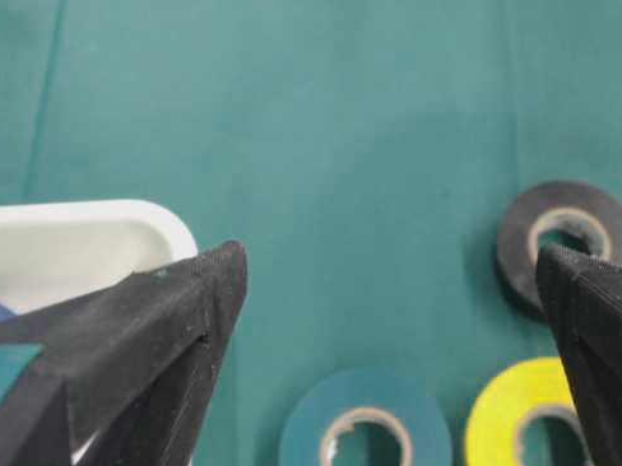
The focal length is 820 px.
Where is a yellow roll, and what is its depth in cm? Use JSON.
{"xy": [527, 392], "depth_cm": 35.4}
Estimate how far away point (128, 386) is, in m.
0.107
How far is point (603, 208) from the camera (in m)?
0.394
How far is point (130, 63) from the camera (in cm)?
45.2
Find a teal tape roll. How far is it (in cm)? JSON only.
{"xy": [365, 394], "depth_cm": 35.3}
